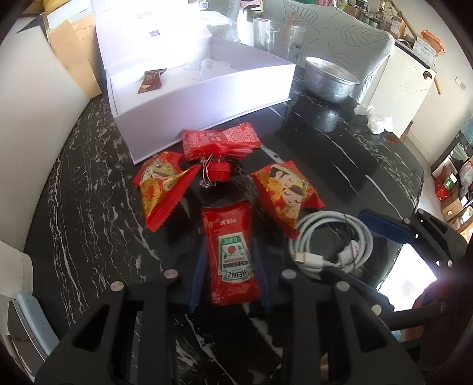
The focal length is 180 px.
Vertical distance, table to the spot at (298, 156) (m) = 0.000
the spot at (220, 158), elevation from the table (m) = 0.019
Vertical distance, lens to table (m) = 0.131
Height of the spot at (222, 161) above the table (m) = 0.018
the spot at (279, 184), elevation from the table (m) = 0.029
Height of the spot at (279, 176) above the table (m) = 0.029
